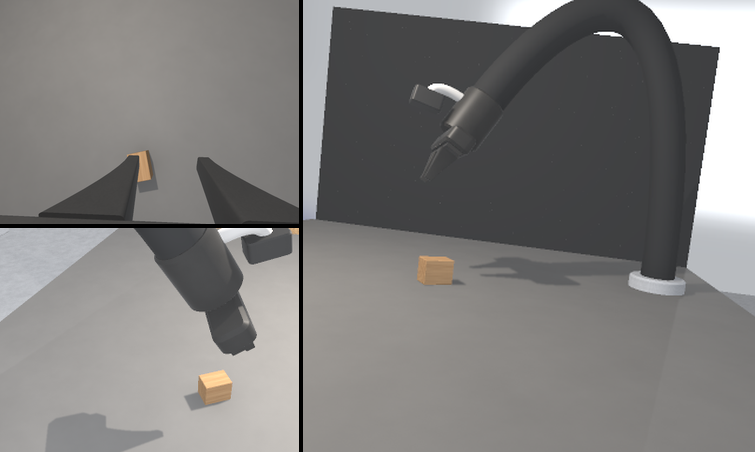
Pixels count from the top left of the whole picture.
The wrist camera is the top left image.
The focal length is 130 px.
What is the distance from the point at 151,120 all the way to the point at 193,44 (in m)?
0.17

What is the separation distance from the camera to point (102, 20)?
11.88 inches

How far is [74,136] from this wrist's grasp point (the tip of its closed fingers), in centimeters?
21.6

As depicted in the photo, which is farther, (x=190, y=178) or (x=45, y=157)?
(x=45, y=157)

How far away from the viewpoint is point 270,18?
0.25m

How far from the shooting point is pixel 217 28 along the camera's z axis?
261mm

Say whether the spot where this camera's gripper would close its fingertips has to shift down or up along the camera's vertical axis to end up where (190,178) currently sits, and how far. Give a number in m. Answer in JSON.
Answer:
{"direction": "down", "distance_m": 0.069}

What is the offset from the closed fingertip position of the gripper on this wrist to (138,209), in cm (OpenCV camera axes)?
(-2.9, 11.7, 11.4)

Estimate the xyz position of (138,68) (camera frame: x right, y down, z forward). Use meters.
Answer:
(-0.021, -0.085, 0.260)

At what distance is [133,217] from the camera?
0.656 feet

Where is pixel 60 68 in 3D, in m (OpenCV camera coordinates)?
(-0.193, -0.094, 0.284)

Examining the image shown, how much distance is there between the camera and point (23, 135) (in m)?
0.26

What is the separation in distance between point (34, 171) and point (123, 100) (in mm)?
203

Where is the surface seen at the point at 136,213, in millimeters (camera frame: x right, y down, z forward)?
(-20, 155, 201)

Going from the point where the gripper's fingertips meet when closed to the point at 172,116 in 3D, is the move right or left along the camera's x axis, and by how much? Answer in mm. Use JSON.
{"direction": "right", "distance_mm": 29}

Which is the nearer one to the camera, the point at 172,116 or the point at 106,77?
the point at 172,116

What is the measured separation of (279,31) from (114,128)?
352 millimetres

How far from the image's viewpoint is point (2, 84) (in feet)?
0.96

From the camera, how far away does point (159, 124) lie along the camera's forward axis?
0.23 m

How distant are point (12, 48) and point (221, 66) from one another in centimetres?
47.0

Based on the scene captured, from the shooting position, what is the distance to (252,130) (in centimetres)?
20.9

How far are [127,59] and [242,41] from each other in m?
0.22

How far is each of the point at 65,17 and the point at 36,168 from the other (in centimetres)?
34.1

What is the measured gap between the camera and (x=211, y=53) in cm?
24.9
